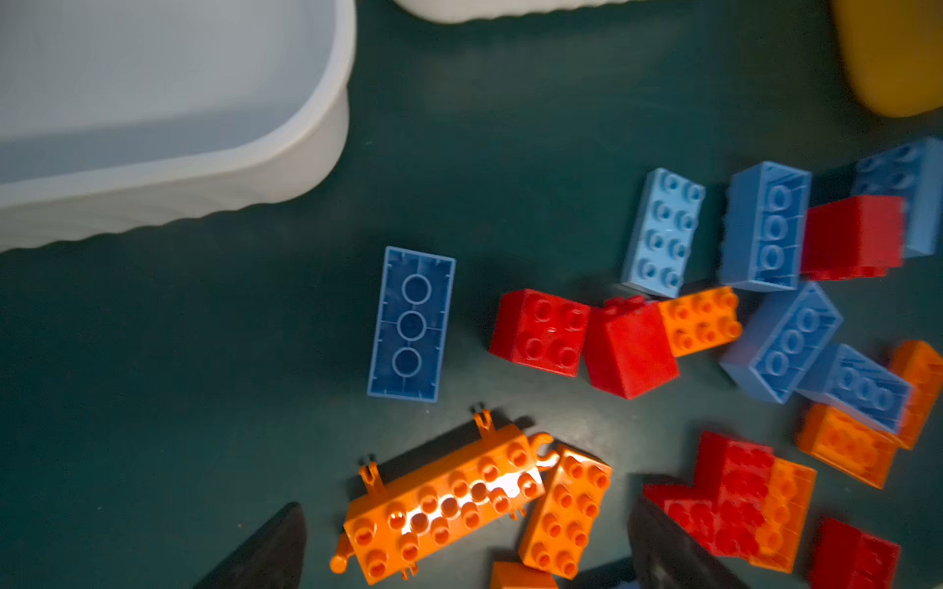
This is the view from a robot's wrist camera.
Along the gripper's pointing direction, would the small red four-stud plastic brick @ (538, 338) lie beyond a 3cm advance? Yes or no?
Yes
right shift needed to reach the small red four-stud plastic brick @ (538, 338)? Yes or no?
Yes
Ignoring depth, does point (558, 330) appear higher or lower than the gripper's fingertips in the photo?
Higher
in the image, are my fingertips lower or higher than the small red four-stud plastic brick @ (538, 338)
Lower
